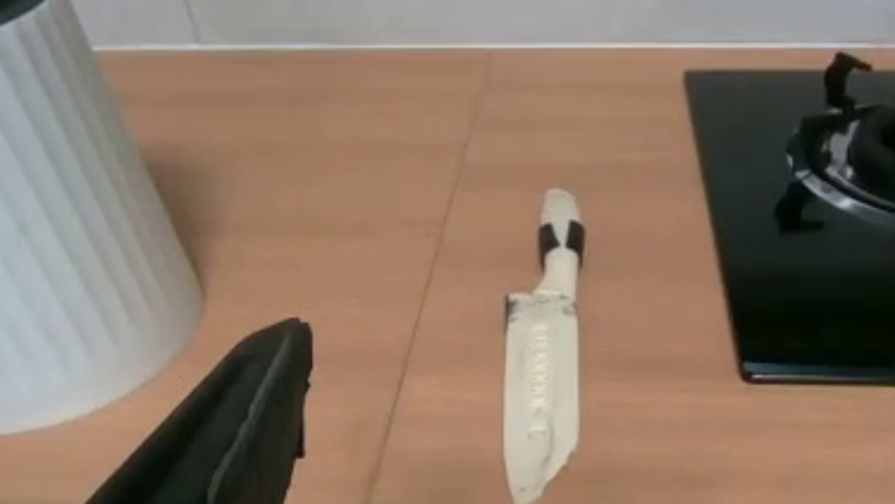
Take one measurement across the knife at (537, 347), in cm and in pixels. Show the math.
Actual size ≈ 4.3 cm
Edges: (503, 347), (577, 349)
Size in pixels = √((577 - 503)² + (349 - 347)²) = 74 px
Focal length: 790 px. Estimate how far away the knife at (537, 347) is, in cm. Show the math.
Depth = focal length · actual size / size in pixels = 790 · 4.3 / 74 = 45.9 cm
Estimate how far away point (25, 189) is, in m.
0.35
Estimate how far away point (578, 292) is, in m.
0.51
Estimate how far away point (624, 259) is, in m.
0.53
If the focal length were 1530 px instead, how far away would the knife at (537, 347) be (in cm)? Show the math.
Depth = focal length · actual size / size in pixels = 1530 · 4.3 / 74 = 88.9 cm
